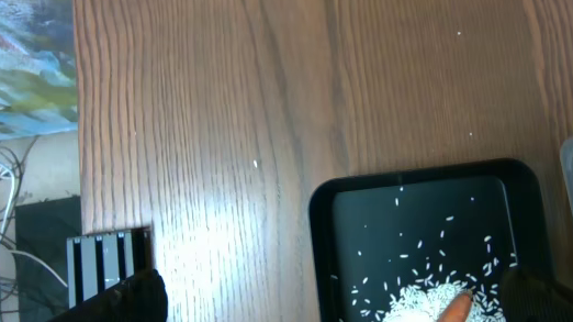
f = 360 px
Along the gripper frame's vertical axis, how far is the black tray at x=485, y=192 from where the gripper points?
95 millimetres down
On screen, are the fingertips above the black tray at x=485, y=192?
No
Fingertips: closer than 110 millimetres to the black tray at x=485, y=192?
No
